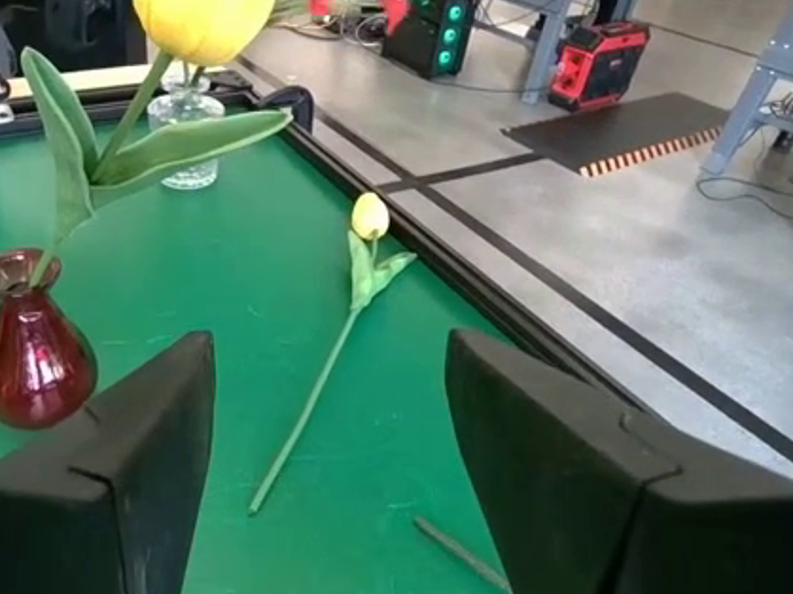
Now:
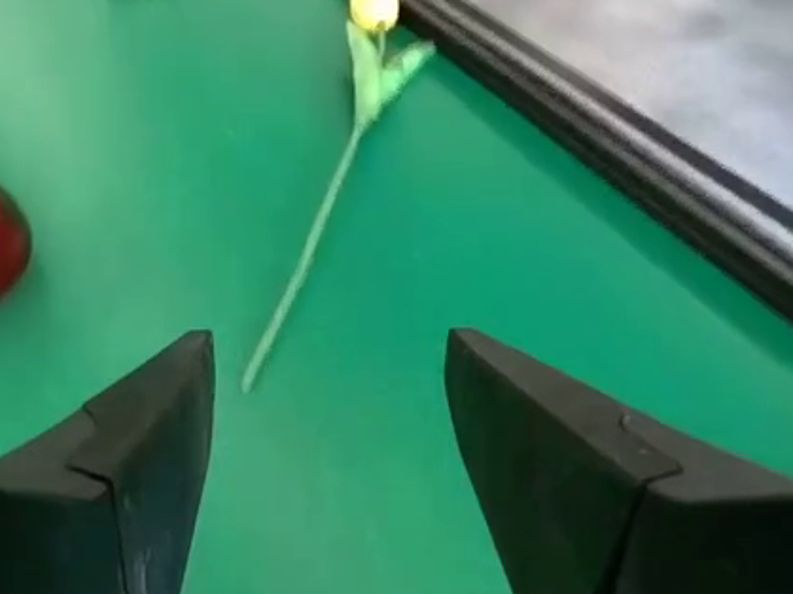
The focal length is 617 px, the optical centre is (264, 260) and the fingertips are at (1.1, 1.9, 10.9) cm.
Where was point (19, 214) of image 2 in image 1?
[93, 357]
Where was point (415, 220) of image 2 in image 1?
[394, 388]
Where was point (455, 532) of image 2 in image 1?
out of view
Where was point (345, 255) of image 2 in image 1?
[338, 411]
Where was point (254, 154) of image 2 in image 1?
[270, 326]
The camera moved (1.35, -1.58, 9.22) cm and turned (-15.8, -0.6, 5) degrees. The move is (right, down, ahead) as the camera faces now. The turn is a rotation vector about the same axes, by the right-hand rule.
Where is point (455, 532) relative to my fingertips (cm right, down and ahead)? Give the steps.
Match in image 1: out of view, so can't triangulate
Depth ≈ 22.8 cm
Right of the camera = (x − centre x) × depth / focal length = (455 − 264) × 22.8 / 617 = 7.1 cm
Down from the camera = (y − centre y) × depth / focal length = (532 − 260) × 22.8 / 617 = 10.1 cm
From the fingertips = (right, down, depth) − fingertips = (7.1, 10.1, 22.8) − (1.1, 1.9, 10.9) = (6.0, 8.2, 11.9) cm
Between the fingers? no
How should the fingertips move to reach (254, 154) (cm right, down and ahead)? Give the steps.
Match in image 1: (270, 326)
Lens distortion: small
With the camera's turn undone = (270, 326) rotated by (15.8, 0.6, -5) degrees = (275, 154)
Parallax in x = 275 − 254 = 21 px
Pixels from centre = 275 − 264 = 11 px
Depth = (focal length × move right − pixels from centre × move ahead) / parallax = (617 × 1.35 − 11 × 9.22) / 21 = (832.95 − 101.42) / 21 = 731.53 / 21 = 34.8 cm
Right of the camera = (x − centre x) × depth / focal length = (254 − 264) × 34.8 / 617 = -0.6 cm
Down from the camera = (y − centre y) × depth / focal length = (154 − 260) × 34.8 / 617 = -6.0 cm
From the fingertips = (right, down, depth) − fingertips = (-0.6, -6.0, 34.8) − (1.1, 1.9, 10.9) = (-1.7, -7.9, 23.9) cm
Between the fingers? no
